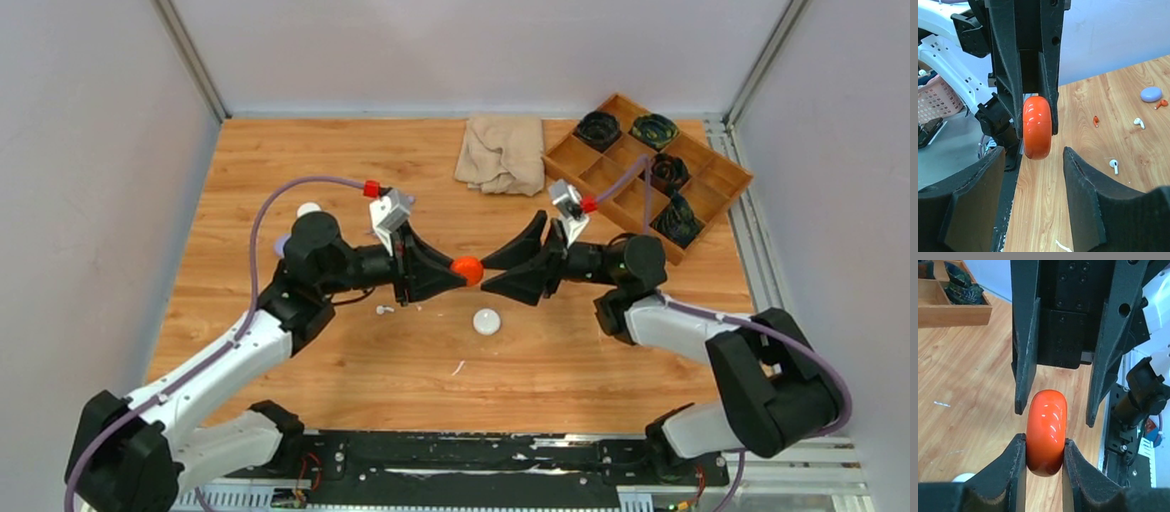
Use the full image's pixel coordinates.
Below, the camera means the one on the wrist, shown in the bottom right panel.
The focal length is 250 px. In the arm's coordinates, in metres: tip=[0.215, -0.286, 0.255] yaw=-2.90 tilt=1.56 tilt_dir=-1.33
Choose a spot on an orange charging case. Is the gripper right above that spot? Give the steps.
Orange charging case: at (1046, 424)
Spot straight below the gripper: (1044, 441)
Offset right in the picture ≈ -0.008 m
Offset up in the picture ≈ -0.008 m, ignoring height (the point only appears above the landing spot because of the viewpoint)
Picture right, in the arm's axes = (cos(yaw), sin(yaw)) = (cos(-2.90), sin(-2.90)) = (-0.971, -0.239)
Picture up, in the arm's axes = (-sin(yaw), cos(yaw)) = (0.239, -0.971)
Move = offset right * picture right + offset up * picture up = -0.008 * (-0.971, -0.239) + (-0.008) * (0.239, -0.971) = (0.006, 0.010) m
New position = tip + move = (0.215, -0.286) + (0.006, 0.010) = (0.221, -0.276) m
Distance to move = sqrt(0.006^2 + 0.010^2) = 0.012 m
Lined up (within 0.02 m)? 0.012 < 0.02, so yes
